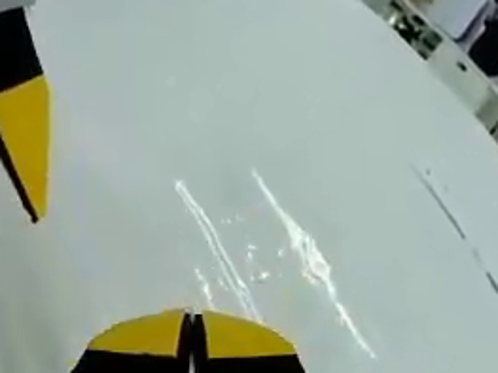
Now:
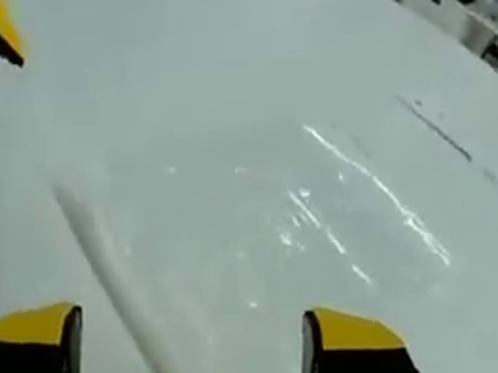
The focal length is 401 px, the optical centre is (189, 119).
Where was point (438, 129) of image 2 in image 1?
[439, 201]
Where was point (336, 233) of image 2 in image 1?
[329, 284]
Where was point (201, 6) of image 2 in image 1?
[245, 28]
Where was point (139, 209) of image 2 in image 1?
[159, 224]
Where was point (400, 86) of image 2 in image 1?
[413, 150]
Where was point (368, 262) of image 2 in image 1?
[351, 316]
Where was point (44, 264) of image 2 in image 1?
[63, 260]
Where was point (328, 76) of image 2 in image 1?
[350, 127]
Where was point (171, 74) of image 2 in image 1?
[208, 94]
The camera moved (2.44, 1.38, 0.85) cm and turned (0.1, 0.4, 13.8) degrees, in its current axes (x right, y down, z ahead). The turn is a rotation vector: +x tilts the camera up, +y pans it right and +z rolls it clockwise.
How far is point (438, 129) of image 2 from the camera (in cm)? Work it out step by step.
Same point in image 1: (439, 201)
Lens distortion: too large to triangulate
Depth by eye ≈ 41.1 cm
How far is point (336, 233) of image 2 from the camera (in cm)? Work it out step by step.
Same point in image 1: (329, 284)
Lens distortion: too large to triangulate
Depth by eye ≈ 24.0 cm
